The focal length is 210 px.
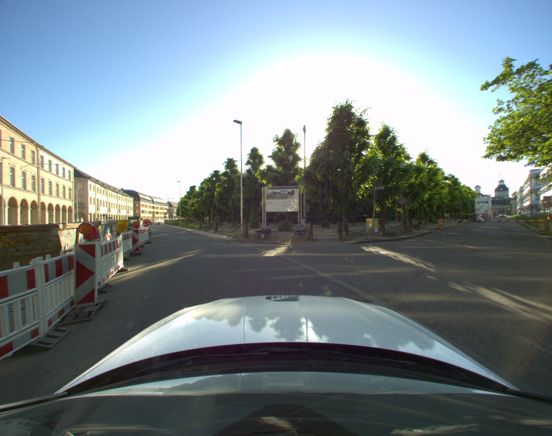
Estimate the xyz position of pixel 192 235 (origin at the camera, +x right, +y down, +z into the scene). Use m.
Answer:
(-8.19, 1.74, 19.34)

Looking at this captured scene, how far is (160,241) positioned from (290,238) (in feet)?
31.3

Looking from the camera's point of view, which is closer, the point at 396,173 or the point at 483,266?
the point at 483,266

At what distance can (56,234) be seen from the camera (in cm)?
503

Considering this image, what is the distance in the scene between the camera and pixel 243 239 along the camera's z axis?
44.6 ft

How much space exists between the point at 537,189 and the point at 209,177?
76278 mm

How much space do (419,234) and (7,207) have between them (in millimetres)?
45141

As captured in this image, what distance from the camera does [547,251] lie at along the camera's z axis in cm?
825

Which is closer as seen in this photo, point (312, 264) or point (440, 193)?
point (312, 264)

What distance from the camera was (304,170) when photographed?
13915 mm

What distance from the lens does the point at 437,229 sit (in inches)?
809

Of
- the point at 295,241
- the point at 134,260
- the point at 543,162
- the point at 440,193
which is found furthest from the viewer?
the point at 440,193

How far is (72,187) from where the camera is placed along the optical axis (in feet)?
153

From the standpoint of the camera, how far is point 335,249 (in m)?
9.41

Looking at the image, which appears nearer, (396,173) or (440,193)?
(396,173)

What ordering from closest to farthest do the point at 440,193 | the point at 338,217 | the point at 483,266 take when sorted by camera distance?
the point at 483,266, the point at 440,193, the point at 338,217

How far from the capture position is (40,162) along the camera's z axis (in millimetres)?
34509

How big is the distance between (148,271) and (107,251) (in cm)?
648

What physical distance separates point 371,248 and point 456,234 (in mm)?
11008

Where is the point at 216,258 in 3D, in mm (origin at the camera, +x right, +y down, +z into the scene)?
(-2456, 1615, 8011)

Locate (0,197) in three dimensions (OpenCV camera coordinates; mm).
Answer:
(-33327, -2311, 24672)

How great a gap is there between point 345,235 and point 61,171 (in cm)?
5683

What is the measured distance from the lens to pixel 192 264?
7.14 meters
